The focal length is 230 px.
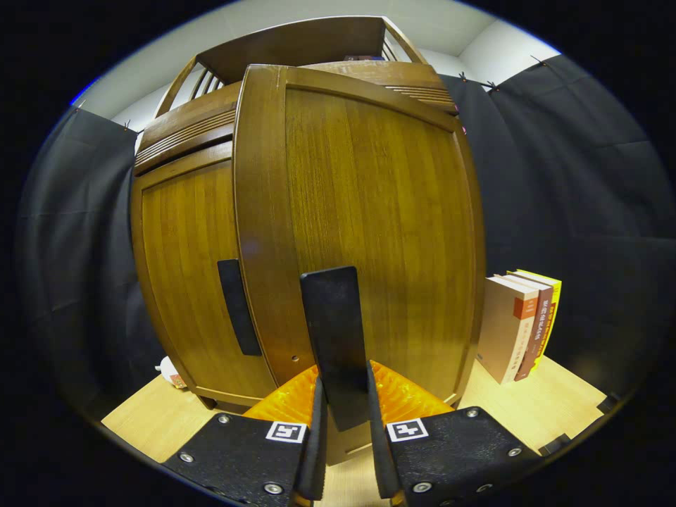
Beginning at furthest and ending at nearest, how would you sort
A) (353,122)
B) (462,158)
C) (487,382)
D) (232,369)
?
(487,382) > (232,369) > (462,158) > (353,122)

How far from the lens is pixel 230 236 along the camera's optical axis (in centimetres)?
28.3

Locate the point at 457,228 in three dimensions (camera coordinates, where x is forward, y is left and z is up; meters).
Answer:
(0.244, -0.144, 0.035)

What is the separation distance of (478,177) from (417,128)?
0.831 metres

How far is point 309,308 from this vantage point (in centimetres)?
11.1

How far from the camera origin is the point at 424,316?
0.234 metres

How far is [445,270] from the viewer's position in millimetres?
239

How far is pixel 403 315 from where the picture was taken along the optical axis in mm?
217

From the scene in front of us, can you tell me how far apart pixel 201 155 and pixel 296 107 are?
0.711 ft

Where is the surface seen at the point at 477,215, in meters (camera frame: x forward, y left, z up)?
(0.260, -0.188, 0.060)

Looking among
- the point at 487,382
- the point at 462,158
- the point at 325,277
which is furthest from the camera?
the point at 487,382

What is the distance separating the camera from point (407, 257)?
211 mm

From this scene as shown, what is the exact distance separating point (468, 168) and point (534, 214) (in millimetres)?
937

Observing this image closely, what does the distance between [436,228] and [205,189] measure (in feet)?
1.026

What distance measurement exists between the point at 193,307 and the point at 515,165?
1.338 m

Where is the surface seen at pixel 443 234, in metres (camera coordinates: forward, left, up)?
(0.234, -0.119, 0.024)

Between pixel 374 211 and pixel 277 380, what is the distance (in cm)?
17.9

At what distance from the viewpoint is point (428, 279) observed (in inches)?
8.98

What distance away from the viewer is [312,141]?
16.1cm

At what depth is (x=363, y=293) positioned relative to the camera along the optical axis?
0.191 meters

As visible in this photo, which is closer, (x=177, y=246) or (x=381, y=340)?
(x=381, y=340)

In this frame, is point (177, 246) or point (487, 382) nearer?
point (177, 246)

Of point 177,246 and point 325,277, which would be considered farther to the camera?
point 177,246
